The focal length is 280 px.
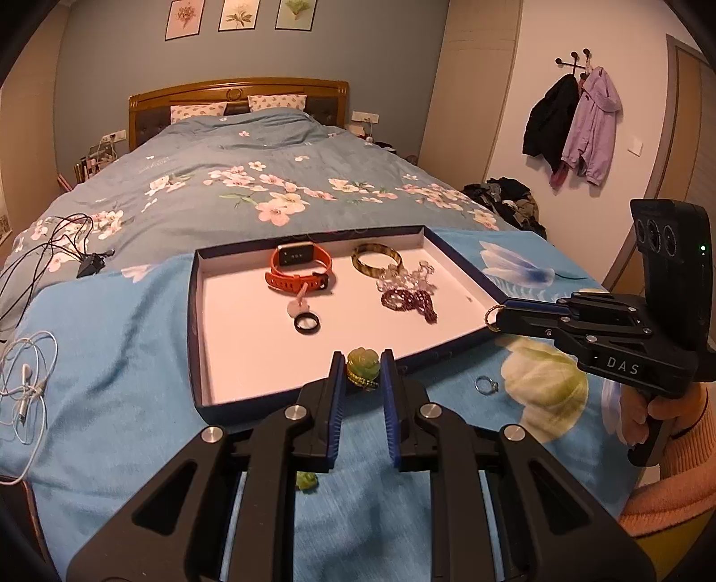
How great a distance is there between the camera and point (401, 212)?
2.236ft

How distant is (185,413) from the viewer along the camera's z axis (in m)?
0.150

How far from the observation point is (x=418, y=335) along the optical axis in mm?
250

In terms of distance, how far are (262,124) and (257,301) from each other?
1716 millimetres

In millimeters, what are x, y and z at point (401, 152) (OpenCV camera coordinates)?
(393, -1343, 2468)

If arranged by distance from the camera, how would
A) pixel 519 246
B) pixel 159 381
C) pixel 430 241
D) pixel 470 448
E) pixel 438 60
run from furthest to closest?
pixel 438 60 → pixel 519 246 → pixel 430 241 → pixel 159 381 → pixel 470 448

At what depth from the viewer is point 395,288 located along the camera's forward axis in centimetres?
28.2

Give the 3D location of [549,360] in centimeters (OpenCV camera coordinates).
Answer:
(20.5, 7.8, 24.1)

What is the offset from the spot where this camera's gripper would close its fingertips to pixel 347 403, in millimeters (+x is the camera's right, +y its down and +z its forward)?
(-9, 48, 56)

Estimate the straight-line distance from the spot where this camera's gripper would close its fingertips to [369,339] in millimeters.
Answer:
108

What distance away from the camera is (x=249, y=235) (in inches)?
18.22

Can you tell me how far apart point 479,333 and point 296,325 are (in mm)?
161

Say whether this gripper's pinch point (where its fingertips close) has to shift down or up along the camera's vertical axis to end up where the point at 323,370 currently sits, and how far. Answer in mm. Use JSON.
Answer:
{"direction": "down", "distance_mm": 29}

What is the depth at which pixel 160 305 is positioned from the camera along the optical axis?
21.9 cm

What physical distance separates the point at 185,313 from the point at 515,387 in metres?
0.313

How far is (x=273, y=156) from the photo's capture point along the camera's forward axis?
98.6cm

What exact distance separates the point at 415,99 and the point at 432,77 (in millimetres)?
313

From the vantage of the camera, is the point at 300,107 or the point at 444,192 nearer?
the point at 444,192

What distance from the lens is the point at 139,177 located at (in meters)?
0.676

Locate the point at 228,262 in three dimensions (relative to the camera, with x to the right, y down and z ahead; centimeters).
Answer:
(-14.4, -2.9, 27.5)

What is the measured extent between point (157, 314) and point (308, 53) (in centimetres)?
232.5

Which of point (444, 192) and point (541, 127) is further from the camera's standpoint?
point (541, 127)

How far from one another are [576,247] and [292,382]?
1.749m

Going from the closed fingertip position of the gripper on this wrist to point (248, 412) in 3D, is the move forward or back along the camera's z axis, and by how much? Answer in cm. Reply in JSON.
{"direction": "forward", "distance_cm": 2.0}

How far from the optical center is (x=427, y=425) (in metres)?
0.074

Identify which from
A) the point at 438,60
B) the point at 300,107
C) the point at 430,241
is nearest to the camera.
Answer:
the point at 430,241
